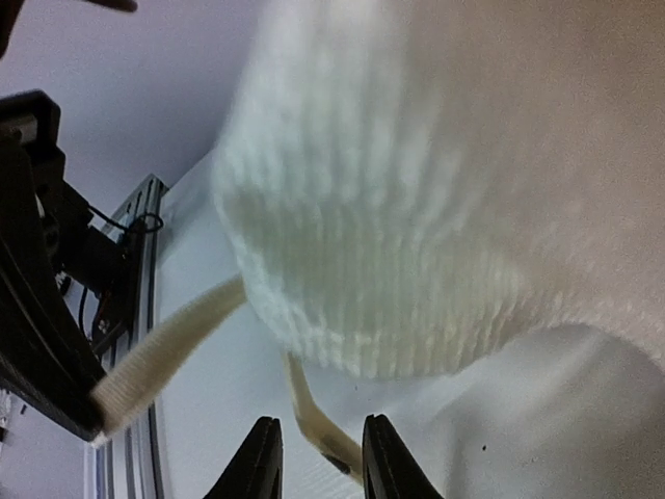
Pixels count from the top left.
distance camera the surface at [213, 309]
It's about 8.6cm away.
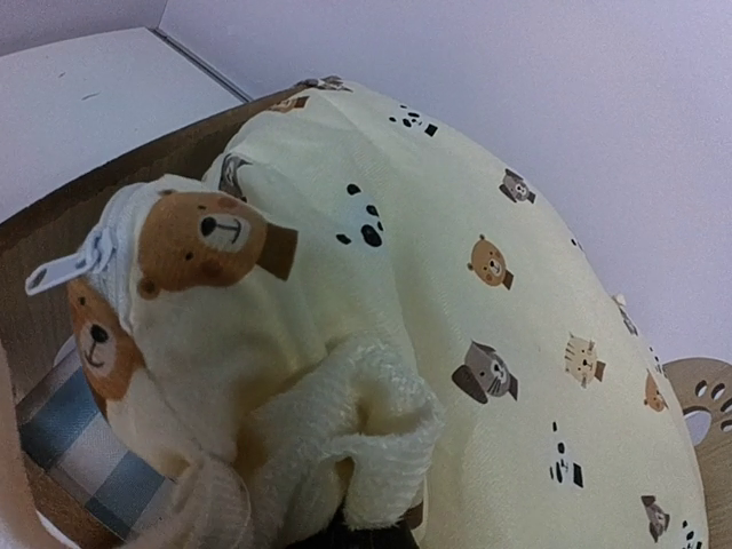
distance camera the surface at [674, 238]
It's about 39.8cm away.
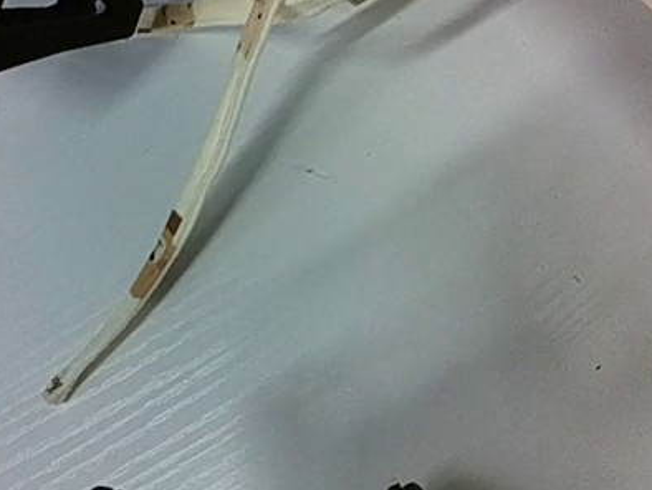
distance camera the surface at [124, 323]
It's about 17.1cm away.
